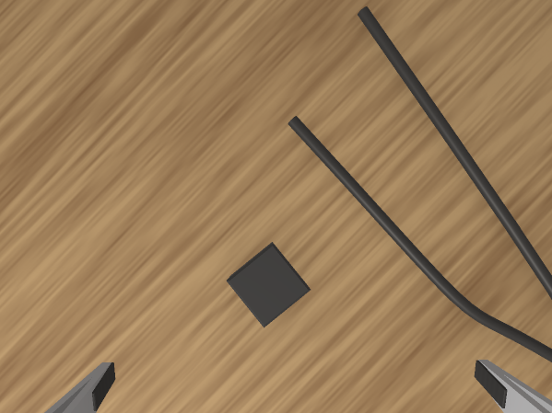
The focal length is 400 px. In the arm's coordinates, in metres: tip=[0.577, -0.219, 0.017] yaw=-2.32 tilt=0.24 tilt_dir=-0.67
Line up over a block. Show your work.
Block: pixel (268, 284)
Where the gripper would land: (282, 304)
Error right in the picture: about -0.009 m
Error up in the picture: about 0.015 m
Picture right, in the arm's axes = (cos(yaw), sin(yaw)) = (cos(-2.32), sin(-2.32)) = (-0.681, -0.732)
Picture up, in the arm's axes = (-sin(yaw), cos(yaw)) = (0.732, -0.681)
Move = error right * picture right + error up * picture up = -0.009 * (-0.681, -0.732) + 0.015 * (0.732, -0.681) = (0.017, -0.004) m
Target = tip + move = (0.577, -0.219) + (0.017, -0.004) = (0.594, -0.223) m
Length of the move = sqrt(0.017^2 + (-0.004)^2) = 0.017 m
Lined up before the move (within 0.02 m)? 0.017 < 0.02, so yes
